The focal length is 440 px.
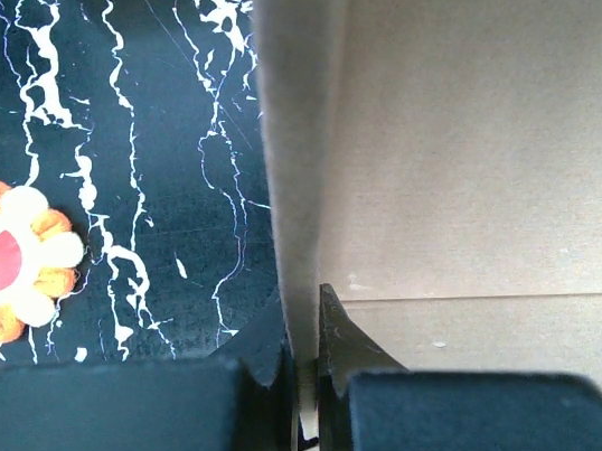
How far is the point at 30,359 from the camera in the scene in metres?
0.201

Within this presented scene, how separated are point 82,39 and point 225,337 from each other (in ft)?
0.712

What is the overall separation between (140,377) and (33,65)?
0.257 m

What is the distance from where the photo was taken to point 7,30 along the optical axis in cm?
24.2

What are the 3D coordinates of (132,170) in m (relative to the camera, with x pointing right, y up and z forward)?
(-0.084, 0.027, 0.221)

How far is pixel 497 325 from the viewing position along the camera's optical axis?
0.191m

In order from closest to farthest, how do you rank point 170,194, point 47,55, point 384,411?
point 384,411 → point 170,194 → point 47,55

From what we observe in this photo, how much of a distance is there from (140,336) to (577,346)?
0.198 m

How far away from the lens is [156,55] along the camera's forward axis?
0.235 meters

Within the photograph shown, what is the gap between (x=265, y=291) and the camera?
20.4 centimetres

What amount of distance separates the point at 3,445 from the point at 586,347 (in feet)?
0.718

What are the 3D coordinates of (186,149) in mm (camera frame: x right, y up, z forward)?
(-57, 38, 222)

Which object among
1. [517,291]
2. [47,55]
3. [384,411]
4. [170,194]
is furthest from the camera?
[47,55]

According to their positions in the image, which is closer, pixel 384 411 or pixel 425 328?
pixel 384 411

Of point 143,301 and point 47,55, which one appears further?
point 47,55

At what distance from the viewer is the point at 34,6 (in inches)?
9.65

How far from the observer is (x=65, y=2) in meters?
0.245

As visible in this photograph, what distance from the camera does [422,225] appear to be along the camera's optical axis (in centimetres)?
15.8

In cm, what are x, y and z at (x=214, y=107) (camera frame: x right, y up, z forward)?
(-4.4, 6.0, 22.7)

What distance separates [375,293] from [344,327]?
0.095 m

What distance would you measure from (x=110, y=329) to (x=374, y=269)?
12.4 centimetres

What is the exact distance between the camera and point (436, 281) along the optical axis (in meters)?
0.184
